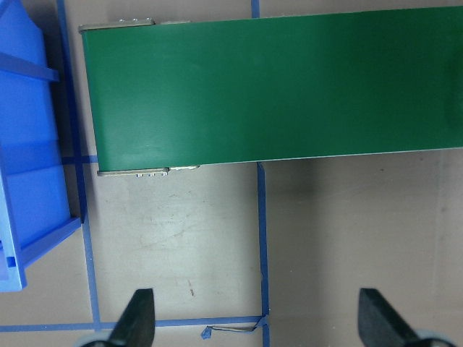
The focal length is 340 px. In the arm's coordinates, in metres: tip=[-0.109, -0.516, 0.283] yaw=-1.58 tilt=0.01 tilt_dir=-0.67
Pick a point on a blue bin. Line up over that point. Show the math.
Blue bin: pixel (36, 220)
Spot straight below the gripper: (242, 195)
Error right in the picture: about -0.229 m
Error up in the picture: about -0.009 m
Picture right, in the arm's axes = (cos(yaw), sin(yaw)) = (cos(-1.58), sin(-1.58)) = (-0.009, -1.000)
Picture up, in the arm's axes = (-sin(yaw), cos(yaw)) = (1.000, -0.009)
Move = error right * picture right + error up * picture up = -0.229 * (-0.009, -1.000) + (-0.009) * (1.000, -0.009) = (-0.007, 0.229) m
Goal = tip + move = (-0.109, -0.516) + (-0.007, 0.229) = (-0.116, -0.287) m
Length of the move = sqrt((-0.007)^2 + 0.229^2) = 0.229 m
Lined up before the move (within 0.02 m)? 0.229 >= 0.02, so no
